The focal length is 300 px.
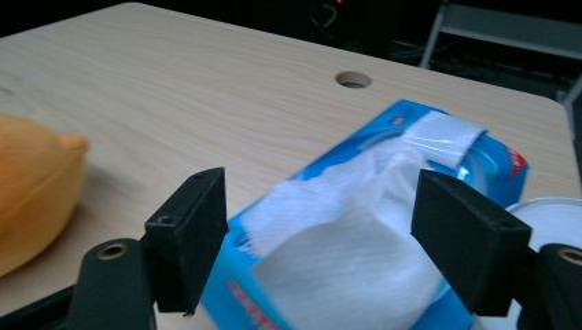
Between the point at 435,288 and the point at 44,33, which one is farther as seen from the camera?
the point at 44,33

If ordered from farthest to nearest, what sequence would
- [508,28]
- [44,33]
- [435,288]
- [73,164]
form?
[508,28], [44,33], [73,164], [435,288]

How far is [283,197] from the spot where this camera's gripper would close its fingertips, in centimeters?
6.4

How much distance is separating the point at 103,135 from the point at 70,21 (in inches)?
16.06

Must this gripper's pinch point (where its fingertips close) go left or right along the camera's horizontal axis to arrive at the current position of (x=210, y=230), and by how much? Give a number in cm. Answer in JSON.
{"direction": "left", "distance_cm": 3.2}

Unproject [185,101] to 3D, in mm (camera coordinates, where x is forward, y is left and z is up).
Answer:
(363, 128, 78)

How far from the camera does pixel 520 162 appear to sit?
19.3 centimetres

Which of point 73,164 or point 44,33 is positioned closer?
point 73,164

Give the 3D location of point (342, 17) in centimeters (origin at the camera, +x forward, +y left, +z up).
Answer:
(184.0, -32.1, 91.3)

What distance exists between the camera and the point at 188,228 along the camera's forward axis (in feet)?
0.226

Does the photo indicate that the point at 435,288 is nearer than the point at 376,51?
Yes

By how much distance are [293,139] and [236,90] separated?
122 mm

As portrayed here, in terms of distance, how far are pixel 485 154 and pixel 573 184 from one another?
6.30 inches

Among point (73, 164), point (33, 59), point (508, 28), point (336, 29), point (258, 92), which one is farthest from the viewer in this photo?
point (336, 29)

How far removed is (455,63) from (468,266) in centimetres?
227.9

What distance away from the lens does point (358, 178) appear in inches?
6.69

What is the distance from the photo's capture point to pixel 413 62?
6.377ft

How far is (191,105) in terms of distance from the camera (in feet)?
1.171

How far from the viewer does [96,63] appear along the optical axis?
434 millimetres

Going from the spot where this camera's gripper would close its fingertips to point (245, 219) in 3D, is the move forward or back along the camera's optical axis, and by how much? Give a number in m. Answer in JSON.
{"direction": "forward", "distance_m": 0.055}

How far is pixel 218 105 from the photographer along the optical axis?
0.358 meters

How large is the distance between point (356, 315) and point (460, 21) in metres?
1.981

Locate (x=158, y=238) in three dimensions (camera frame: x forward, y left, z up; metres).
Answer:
(0.065, 0.029, -0.016)

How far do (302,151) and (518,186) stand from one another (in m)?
0.174

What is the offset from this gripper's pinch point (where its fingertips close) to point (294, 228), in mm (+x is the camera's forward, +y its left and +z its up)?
(42, 7, -26)

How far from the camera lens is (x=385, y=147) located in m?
0.184

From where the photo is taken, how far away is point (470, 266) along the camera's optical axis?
7.2 cm
